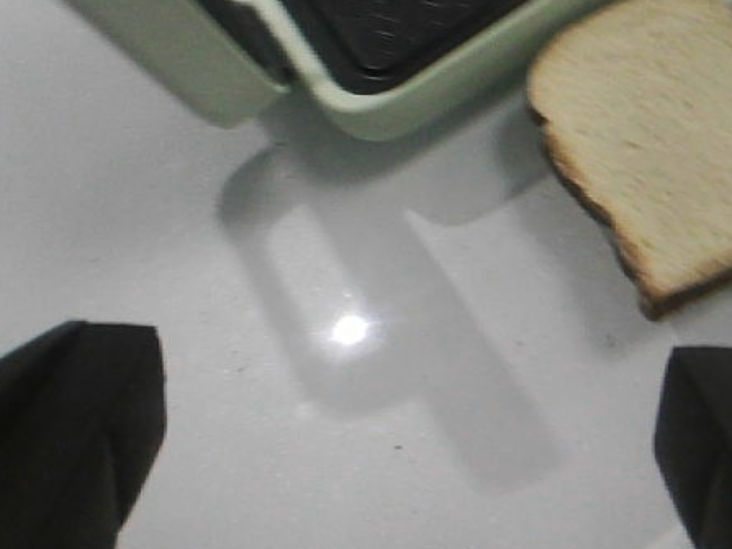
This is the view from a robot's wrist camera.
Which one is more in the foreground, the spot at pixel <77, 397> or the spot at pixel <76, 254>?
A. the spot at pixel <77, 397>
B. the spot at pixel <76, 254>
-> A. the spot at pixel <77, 397>
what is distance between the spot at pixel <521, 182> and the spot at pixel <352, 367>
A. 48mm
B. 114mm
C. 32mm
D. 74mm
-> B. 114mm
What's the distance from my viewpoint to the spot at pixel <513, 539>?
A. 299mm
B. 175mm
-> A. 299mm
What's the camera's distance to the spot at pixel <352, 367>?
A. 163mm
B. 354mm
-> B. 354mm
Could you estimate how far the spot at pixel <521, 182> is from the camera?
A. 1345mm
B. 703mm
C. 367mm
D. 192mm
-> C. 367mm
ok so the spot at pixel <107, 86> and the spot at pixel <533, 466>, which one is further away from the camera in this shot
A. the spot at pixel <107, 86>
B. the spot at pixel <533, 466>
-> A. the spot at pixel <107, 86>
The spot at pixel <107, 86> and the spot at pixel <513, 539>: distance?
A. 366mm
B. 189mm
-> A. 366mm
